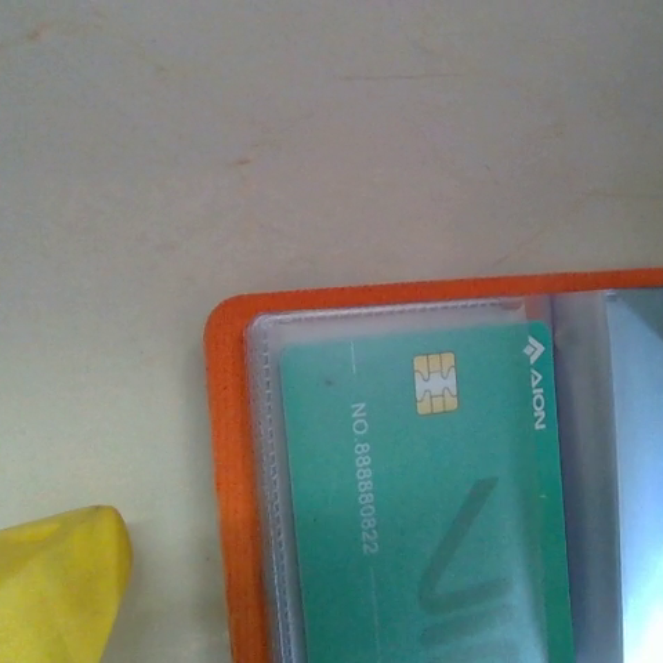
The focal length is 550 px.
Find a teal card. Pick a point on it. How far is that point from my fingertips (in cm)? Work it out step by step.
Where the fingertips would meet: pixel (397, 532), depth ≈ 9.4 cm
Teal card: pixel (423, 452), depth ≈ 10.3 cm
Forward = object depth − fingertip depth = 10.3 − 9.4 = 0.9 cm
Right of the fingertips ≈ 0.5 cm
Down from the fingertips ≈ -1.2 cm
Straight-line distance = √(forward² + right² + down²) = √(0.9² + 0.5² + (-1.2)²) = 1.6 cm
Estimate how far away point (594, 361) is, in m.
0.115
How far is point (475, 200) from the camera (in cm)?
11.8
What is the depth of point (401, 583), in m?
0.102
